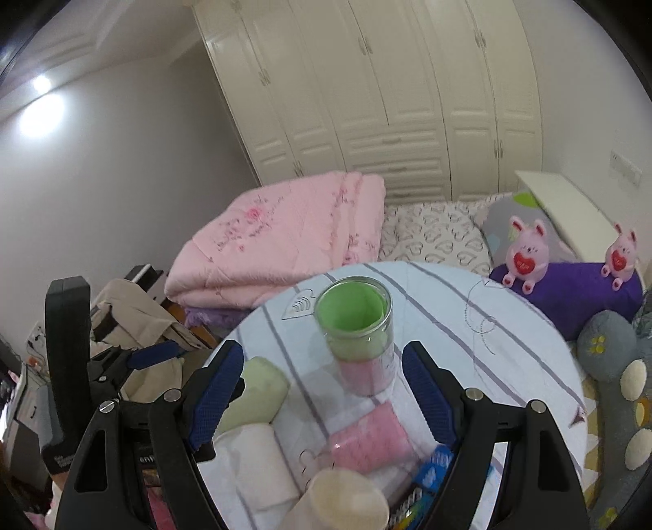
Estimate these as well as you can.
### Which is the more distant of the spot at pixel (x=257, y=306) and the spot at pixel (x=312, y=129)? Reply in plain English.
Between the spot at pixel (x=257, y=306) and the spot at pixel (x=312, y=129), the object deeper in the scene is the spot at pixel (x=312, y=129).

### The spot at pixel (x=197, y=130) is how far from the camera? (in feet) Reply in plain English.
The picture puts the spot at pixel (x=197, y=130) at a depth of 8.3 ft.

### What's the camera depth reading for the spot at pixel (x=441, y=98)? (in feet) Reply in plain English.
The depth of the spot at pixel (x=441, y=98) is 4.0 ft.

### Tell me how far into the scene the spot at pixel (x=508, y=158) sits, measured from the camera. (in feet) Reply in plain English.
The range from the camera to the spot at pixel (x=508, y=158) is 4.3 ft.

